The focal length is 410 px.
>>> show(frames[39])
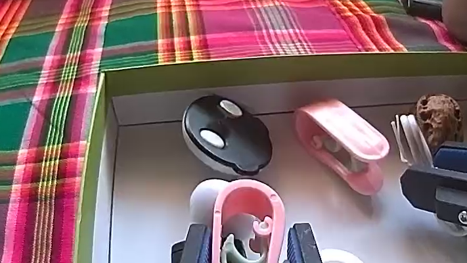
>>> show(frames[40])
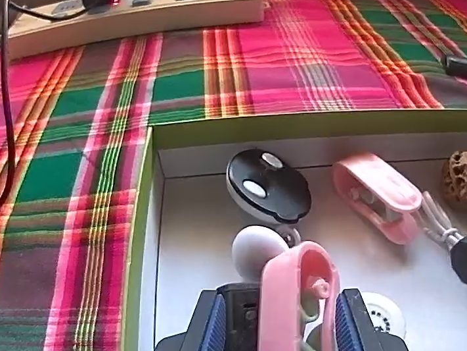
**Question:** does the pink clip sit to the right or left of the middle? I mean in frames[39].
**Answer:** right

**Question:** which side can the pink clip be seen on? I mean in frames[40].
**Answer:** right

